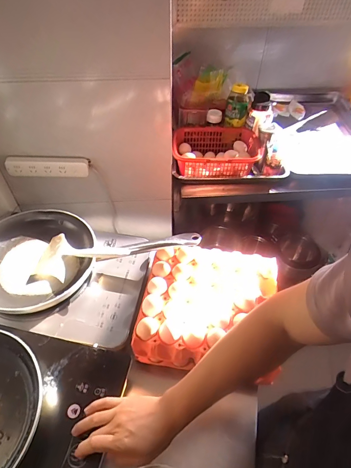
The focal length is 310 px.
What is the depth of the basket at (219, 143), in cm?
104.5
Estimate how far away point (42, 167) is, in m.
0.888
